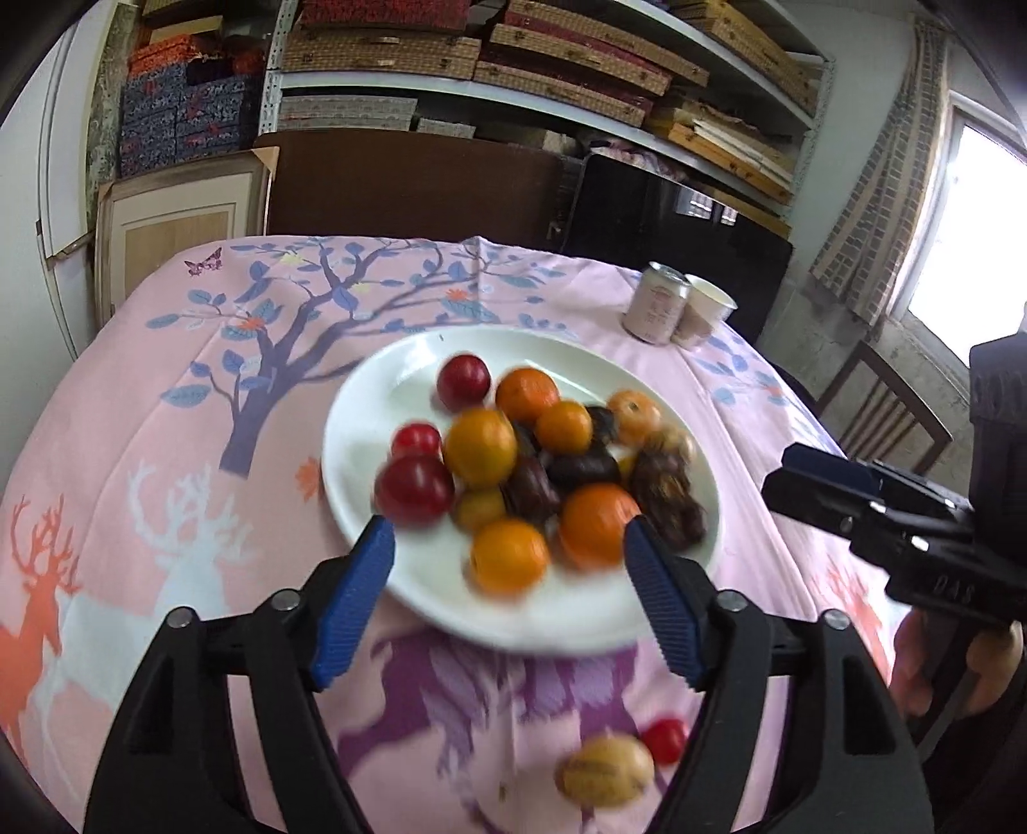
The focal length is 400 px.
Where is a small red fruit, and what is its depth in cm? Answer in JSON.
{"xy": [465, 380], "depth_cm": 26.1}
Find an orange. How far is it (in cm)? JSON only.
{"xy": [597, 514], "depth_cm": 19.2}
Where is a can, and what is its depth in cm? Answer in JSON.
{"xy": [661, 294], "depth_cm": 41.9}
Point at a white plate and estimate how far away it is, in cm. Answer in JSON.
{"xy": [572, 612], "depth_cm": 18.6}
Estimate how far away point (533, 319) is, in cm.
42.3
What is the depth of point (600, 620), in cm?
18.2
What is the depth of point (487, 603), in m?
0.178
